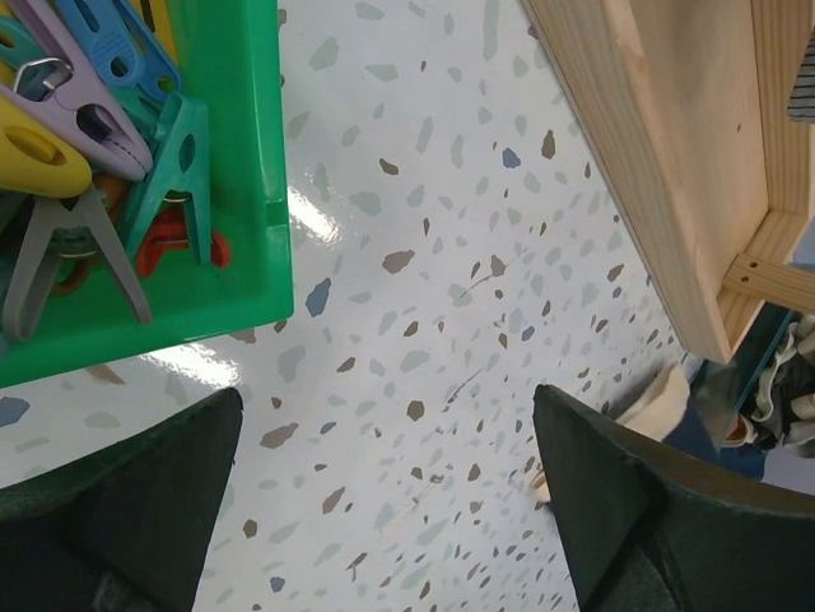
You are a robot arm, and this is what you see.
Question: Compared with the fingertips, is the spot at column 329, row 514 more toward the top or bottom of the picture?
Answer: bottom

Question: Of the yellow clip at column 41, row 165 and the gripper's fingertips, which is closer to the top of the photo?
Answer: the yellow clip at column 41, row 165

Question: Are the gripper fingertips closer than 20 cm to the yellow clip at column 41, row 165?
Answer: yes

